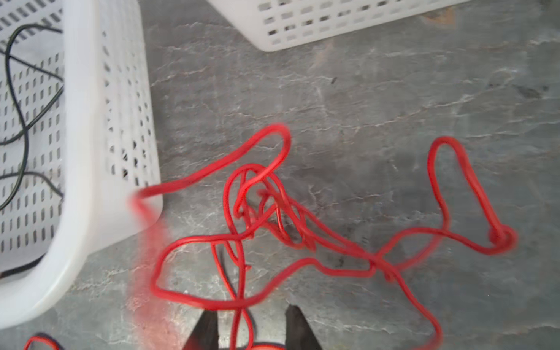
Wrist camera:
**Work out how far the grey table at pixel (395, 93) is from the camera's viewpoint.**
I'd say 0.177 metres.

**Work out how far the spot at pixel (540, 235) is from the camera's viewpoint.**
I'd say 0.152 metres.

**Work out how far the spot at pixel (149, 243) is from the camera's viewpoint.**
I'd say 0.184 metres.

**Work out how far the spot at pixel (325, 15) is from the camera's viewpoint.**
I'd say 0.151 metres.

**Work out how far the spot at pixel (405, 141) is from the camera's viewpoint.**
I'd say 0.170 metres.

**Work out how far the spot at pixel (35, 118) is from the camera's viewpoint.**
I'd say 0.211 metres.

